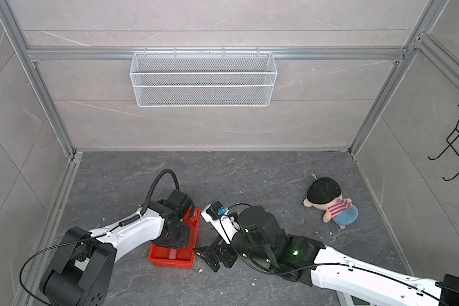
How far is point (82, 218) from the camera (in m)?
1.040
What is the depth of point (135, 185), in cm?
112.5
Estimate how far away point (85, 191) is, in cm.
111.2
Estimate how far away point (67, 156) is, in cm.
126.3
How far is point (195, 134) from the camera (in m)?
1.205
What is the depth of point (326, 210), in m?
1.008
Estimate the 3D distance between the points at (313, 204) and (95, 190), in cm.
78.6
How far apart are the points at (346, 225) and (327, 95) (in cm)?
46.4
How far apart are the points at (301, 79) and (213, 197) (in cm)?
51.5
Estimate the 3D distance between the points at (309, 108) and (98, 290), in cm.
96.7
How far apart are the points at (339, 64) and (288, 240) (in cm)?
69.6
